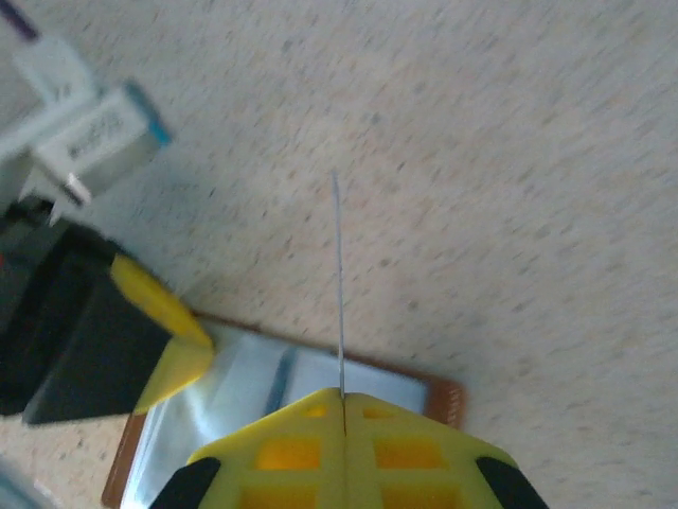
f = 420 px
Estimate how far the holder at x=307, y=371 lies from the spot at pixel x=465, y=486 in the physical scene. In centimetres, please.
13.5

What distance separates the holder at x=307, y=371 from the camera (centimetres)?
18.6

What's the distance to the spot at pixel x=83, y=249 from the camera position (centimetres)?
17.1

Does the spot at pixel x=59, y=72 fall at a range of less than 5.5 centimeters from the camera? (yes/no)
no

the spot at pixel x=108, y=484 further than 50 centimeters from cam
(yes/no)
no

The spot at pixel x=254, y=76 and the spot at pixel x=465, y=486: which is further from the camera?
spot at pixel x=254, y=76

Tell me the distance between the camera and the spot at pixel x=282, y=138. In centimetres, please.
22.3

